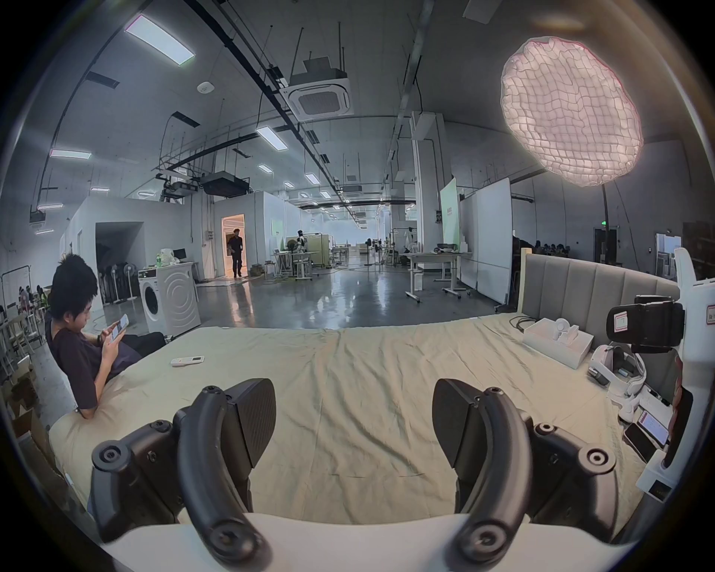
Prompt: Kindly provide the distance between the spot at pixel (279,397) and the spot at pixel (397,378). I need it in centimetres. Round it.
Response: Close to 35 centimetres.

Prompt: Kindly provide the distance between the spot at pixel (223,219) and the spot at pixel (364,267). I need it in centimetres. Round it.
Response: Close to 539 centimetres.

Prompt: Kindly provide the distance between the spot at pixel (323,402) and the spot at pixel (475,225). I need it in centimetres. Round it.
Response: Close to 386 centimetres.

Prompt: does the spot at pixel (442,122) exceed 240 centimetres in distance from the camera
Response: yes

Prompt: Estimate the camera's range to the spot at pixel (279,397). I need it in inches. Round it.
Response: Approximately 20 inches.

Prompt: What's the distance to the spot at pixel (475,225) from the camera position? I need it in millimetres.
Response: It's 3334 millimetres away.

